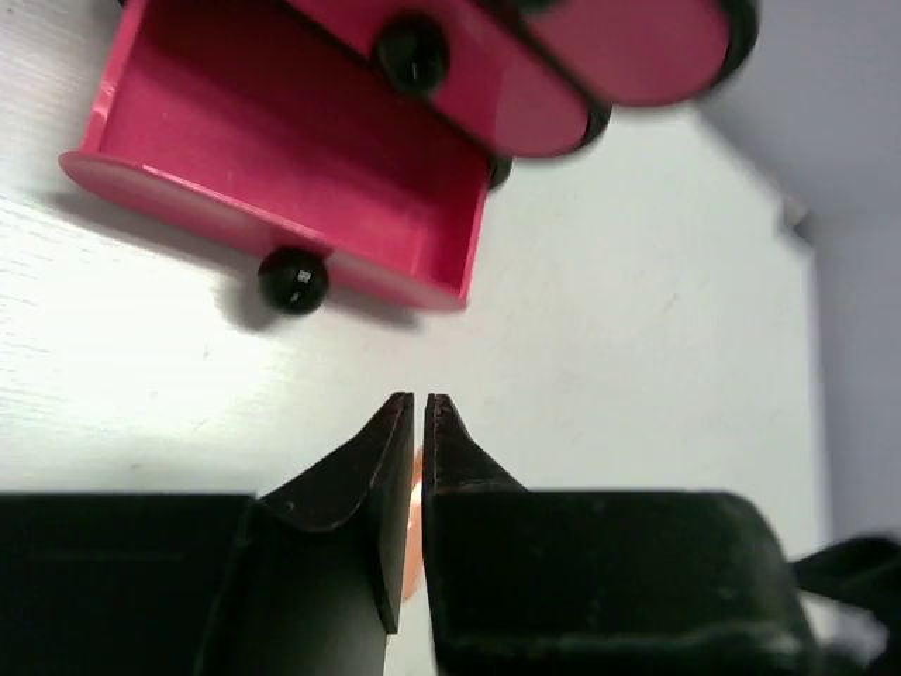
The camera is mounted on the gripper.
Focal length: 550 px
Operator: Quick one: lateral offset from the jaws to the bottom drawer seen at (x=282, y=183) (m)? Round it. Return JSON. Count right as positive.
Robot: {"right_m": -0.07}
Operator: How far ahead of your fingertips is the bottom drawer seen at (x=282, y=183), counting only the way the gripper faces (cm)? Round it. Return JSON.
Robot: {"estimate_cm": 14}
